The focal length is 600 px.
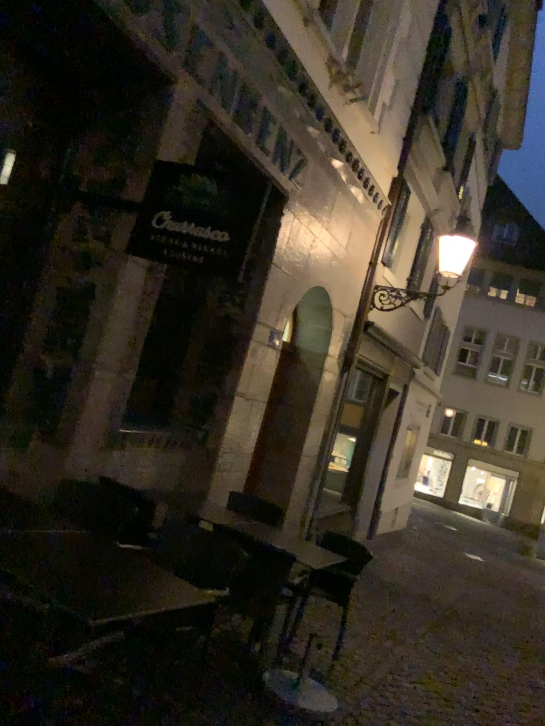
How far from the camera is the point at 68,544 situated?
90.2 inches

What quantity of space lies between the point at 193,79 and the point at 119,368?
77.5 inches

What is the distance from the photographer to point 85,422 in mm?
3758

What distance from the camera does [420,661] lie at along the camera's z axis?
15.3ft

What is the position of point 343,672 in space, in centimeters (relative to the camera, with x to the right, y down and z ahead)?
(48, 211, 399)

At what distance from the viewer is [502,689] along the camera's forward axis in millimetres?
4535

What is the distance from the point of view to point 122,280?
12.2 feet

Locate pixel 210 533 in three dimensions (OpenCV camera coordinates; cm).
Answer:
(-32, 94, 315)

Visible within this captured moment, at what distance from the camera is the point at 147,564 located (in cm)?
236

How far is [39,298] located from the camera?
3787 millimetres

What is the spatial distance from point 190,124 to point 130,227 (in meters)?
0.93

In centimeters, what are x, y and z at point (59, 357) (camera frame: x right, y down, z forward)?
(-131, 1, 369)

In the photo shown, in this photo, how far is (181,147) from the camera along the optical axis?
12.9 feet

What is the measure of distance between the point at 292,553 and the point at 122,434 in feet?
5.09

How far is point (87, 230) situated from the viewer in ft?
12.4
